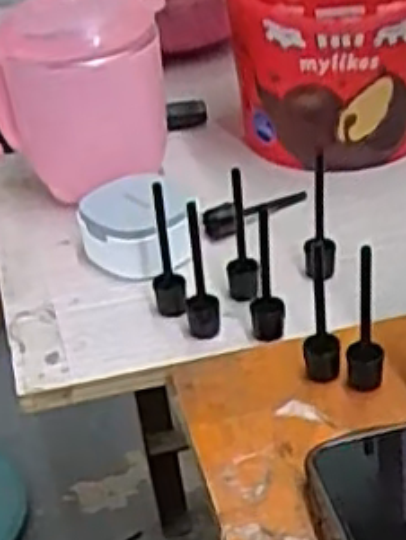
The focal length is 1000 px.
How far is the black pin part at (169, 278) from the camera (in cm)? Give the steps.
Edge pixels: (160, 182), (168, 318)
Physical size ~ 6.0 cm
Apparent size = sqrt((168 - 160)**2 + (318 - 182)**2) = 136 px
Depth = focal length * physical size / apparent size = 1000 * 6.0 / 136 = 44.1 cm
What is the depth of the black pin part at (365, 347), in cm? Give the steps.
Edge pixels: (365, 245), (364, 393)
Physical size ~ 5.8 cm
Apparent size = sqrt((365 - 364)**2 + (393 - 245)**2) = 148 px
Depth = focal length * physical size / apparent size = 1000 * 5.8 / 148 = 39.2 cm
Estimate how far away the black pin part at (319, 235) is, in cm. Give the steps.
Edge pixels: (323, 157), (323, 278)
Physical size ~ 5.6 cm
Apparent size = 278 - 157 = 121 px
Depth = focal length * physical size / apparent size = 1000 * 5.6 / 121 = 46.3 cm
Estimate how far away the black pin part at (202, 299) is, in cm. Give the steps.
Edge pixels: (196, 203), (195, 339)
Physical size ~ 5.8 cm
Apparent size = sqrt((196 - 195)**2 + (339 - 203)**2) = 136 px
Depth = focal length * physical size / apparent size = 1000 * 5.8 / 136 = 42.6 cm
